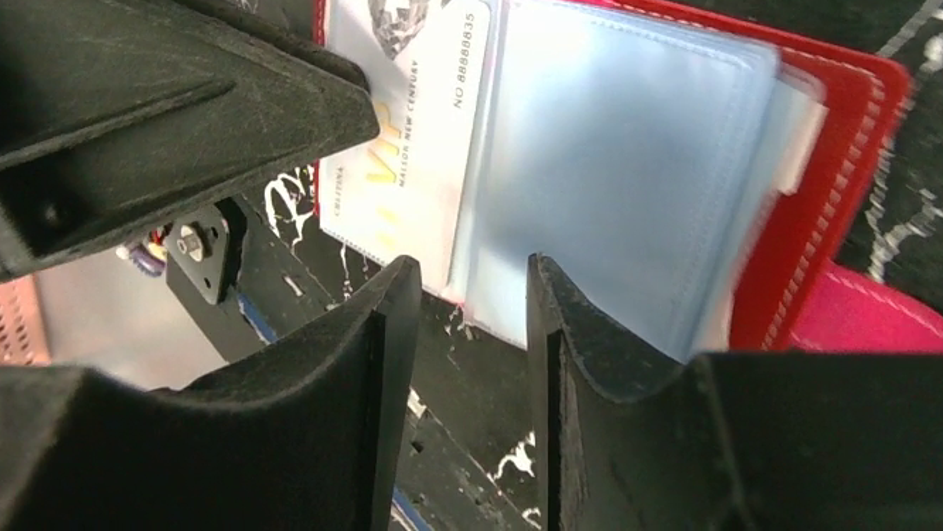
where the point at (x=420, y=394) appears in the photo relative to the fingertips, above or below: below
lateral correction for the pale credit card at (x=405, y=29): left
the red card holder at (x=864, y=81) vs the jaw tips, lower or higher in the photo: higher
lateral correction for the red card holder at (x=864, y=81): right
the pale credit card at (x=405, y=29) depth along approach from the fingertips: 5.8 centimetres
